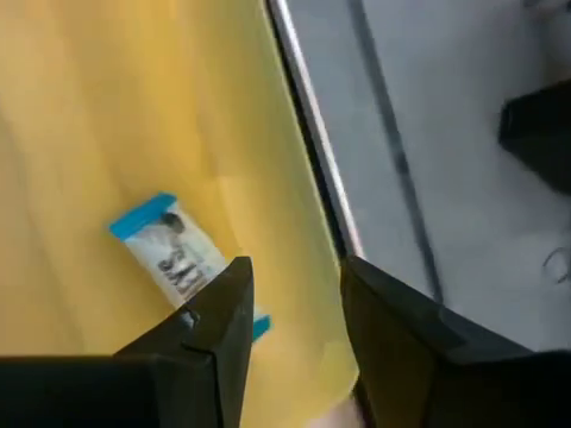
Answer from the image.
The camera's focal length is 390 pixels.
How far away from the viewer does the surface at (x=54, y=120) sit? Write numbers in words.
Seventeen centimetres
Is the surface at (x=130, y=301) nearer to the point the photo was taken from than the surface at (x=490, y=63)? (Y/N)
Y
Tell me the distance from the camera to the surface at (x=509, y=278). Write numbers in words.
One hundred eighty-six centimetres
Tell me if the surface at (x=246, y=221) is farther away than the surface at (x=387, y=114). (Y/N)
N
the depth at the surface at (x=30, y=183)? Write numbers in words.
Sixteen centimetres
Determine the distance from the surface at (x=130, y=301) to the surface at (x=246, y=221). Write numbers in words.
Seven centimetres
